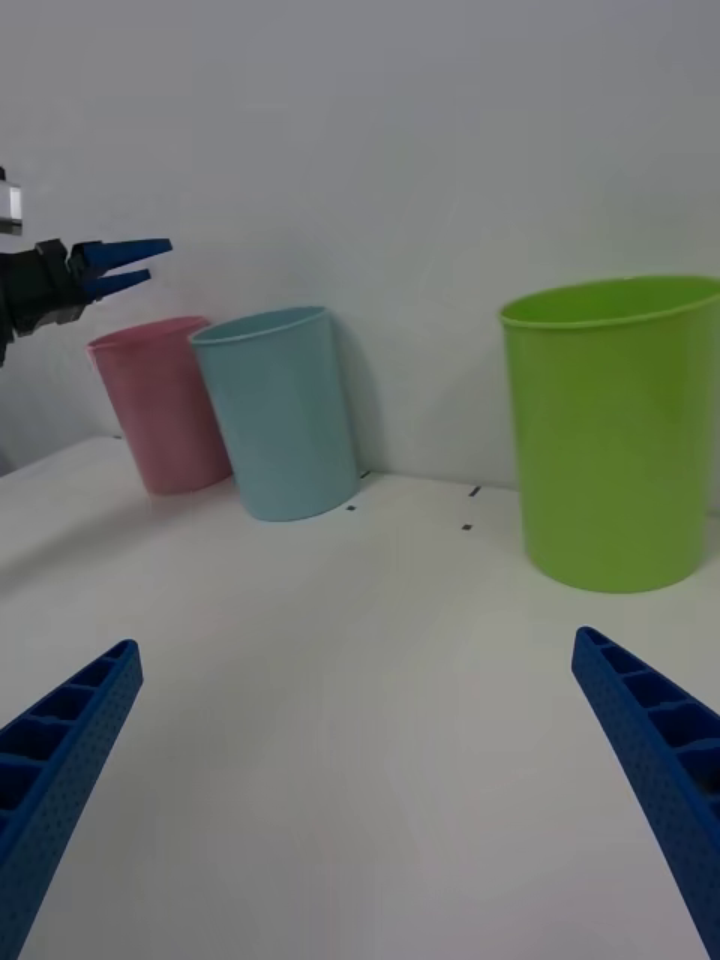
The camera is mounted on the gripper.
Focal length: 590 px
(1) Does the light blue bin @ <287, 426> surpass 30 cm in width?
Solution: no
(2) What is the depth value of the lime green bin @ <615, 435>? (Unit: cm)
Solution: 39.7
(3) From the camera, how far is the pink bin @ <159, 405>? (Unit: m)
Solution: 0.740
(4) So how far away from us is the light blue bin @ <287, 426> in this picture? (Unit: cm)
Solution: 62.5
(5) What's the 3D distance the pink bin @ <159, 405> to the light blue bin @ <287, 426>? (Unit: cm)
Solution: 21.1
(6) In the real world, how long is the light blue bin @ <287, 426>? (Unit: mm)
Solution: 253
